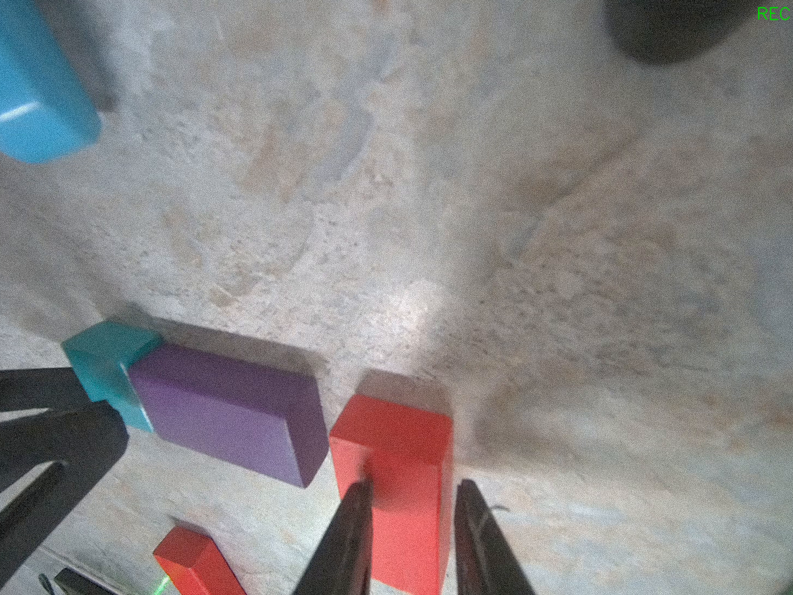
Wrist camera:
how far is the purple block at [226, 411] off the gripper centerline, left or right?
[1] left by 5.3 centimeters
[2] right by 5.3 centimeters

1

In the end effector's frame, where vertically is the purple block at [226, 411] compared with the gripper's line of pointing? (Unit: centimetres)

Up by 1.1 centimeters.

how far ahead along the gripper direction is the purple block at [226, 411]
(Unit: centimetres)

1.5 centimeters.

